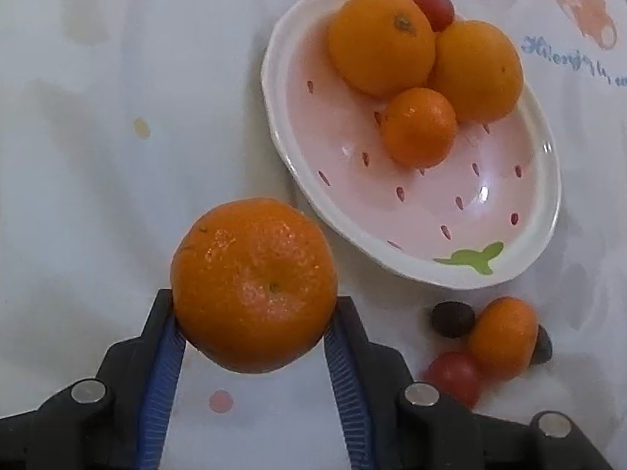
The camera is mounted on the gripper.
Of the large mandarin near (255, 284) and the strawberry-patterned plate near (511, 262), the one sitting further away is the strawberry-patterned plate.
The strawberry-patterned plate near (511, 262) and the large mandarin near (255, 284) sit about 178mm from each other.
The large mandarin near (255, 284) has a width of 41mm.
